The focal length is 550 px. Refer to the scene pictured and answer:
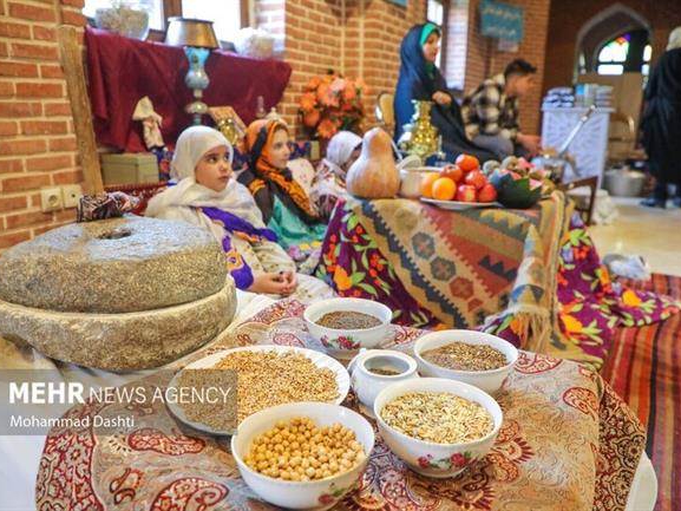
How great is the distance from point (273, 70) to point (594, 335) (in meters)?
2.48

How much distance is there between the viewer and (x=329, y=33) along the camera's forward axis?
13.9 ft

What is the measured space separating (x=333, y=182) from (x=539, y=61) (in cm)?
629

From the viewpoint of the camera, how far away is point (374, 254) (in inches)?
84.5

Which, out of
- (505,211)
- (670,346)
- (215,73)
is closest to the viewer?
(505,211)

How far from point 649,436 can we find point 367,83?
11.1ft

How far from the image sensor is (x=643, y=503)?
3.60 ft

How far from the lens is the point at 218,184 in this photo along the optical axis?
2.11 m

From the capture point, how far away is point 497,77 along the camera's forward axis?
15.6 feet

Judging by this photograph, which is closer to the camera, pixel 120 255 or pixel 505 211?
pixel 120 255

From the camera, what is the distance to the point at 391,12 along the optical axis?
4519 millimetres

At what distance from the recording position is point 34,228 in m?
2.17

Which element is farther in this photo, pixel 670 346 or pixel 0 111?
pixel 670 346

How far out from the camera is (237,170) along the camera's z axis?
115 inches

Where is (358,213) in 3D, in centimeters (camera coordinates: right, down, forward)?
(7, -17, 213)

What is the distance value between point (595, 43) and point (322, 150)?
30.9ft

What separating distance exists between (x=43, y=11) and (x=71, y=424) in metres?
1.88

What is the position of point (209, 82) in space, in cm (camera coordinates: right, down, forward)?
(-71, -94, 299)

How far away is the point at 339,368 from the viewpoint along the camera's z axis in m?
0.91

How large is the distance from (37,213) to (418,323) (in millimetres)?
1555

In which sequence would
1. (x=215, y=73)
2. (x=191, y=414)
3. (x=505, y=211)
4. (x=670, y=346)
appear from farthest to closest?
(x=215, y=73)
(x=670, y=346)
(x=505, y=211)
(x=191, y=414)

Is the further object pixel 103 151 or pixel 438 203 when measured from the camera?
pixel 103 151

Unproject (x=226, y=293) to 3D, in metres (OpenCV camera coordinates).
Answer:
(-0.23, 0.08, 1.13)
